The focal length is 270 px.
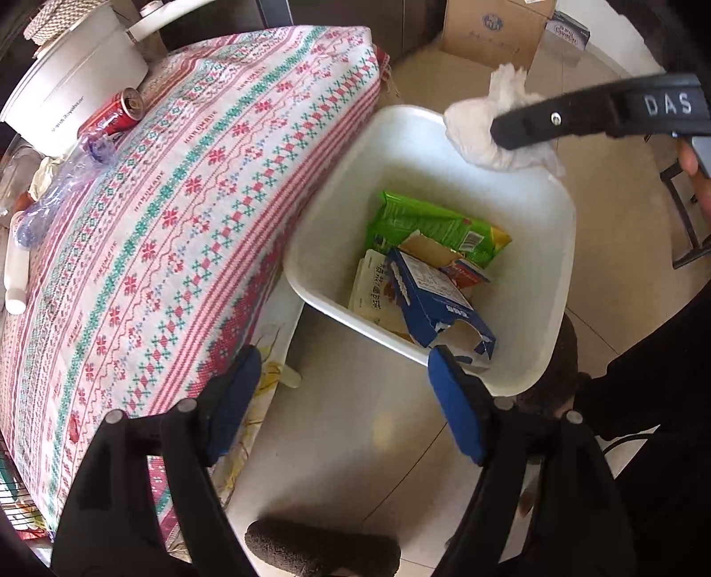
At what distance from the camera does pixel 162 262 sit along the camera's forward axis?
0.150 metres

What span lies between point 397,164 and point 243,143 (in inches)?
7.31

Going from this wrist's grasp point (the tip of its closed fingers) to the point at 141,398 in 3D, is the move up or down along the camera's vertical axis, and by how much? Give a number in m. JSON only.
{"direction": "down", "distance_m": 0.041}

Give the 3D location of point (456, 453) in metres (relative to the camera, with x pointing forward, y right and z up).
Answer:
(0.364, 0.190, -0.294)

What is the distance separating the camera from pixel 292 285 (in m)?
0.182

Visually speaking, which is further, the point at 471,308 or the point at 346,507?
the point at 346,507

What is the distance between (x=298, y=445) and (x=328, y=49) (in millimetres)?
531

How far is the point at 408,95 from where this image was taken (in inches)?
22.81

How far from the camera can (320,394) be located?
0.412 metres

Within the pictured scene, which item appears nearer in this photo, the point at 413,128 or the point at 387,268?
the point at 413,128

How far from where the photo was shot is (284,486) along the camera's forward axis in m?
0.368

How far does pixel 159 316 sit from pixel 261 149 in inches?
4.99

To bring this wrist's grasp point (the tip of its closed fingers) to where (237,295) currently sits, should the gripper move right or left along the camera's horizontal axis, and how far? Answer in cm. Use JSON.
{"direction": "left", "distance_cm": 5.7}

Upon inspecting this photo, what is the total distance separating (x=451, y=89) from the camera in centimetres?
58.9

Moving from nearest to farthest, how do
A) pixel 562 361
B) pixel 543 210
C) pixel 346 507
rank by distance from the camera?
pixel 543 210 → pixel 562 361 → pixel 346 507

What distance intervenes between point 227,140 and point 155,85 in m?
0.236

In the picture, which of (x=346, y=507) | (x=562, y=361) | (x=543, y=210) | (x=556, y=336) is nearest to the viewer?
(x=556, y=336)

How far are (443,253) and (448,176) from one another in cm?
9.7

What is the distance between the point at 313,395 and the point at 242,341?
309 millimetres

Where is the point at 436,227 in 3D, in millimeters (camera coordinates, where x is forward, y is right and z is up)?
(325, 116, 66)

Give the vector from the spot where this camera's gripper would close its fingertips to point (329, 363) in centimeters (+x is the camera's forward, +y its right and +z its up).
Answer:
(29.4, -2.4, -9.9)

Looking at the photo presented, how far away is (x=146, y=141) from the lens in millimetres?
192

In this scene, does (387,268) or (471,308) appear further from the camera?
(387,268)

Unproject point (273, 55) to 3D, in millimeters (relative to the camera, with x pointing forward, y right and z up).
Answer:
(204, -73, 232)

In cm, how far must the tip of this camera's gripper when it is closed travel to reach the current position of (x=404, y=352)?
5.6

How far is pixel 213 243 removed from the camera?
0.148 meters

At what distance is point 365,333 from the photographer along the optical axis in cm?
17.5
